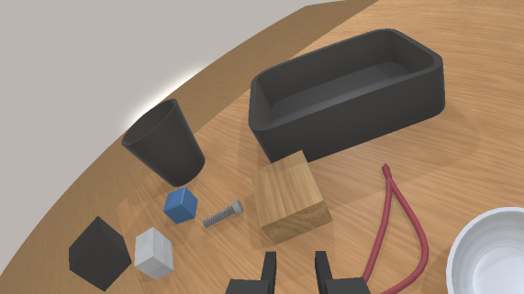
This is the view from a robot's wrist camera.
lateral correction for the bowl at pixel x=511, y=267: Right
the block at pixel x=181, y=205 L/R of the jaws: Left
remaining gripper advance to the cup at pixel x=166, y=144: 6in
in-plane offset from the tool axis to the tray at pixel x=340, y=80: 2in to the right, 5in up
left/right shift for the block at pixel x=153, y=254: 5in to the left
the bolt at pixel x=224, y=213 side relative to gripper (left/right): Left
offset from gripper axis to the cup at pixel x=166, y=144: 5in to the left, 2in up
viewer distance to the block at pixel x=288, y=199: 8in
